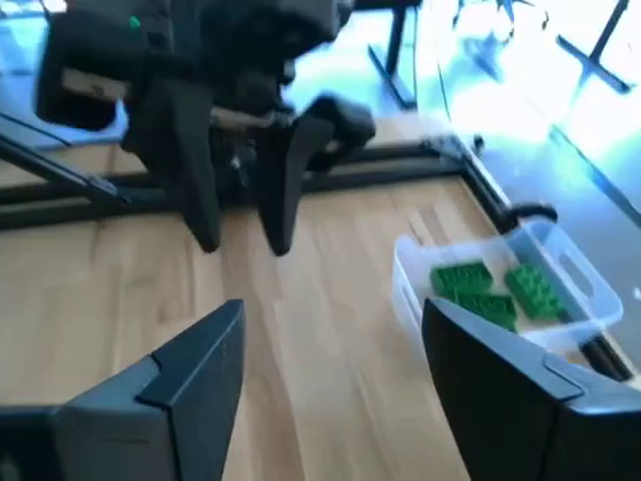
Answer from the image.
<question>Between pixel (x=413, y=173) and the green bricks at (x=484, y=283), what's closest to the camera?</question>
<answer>green bricks at (x=484, y=283)</answer>
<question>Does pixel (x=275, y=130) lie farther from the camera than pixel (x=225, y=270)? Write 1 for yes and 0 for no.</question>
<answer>0</answer>
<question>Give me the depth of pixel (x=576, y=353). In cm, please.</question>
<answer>47.7</answer>
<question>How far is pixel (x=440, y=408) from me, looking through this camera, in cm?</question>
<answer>43.2</answer>
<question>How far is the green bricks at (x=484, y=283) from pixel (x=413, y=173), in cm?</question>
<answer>22.1</answer>
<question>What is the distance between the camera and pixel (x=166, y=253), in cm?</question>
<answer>54.7</answer>
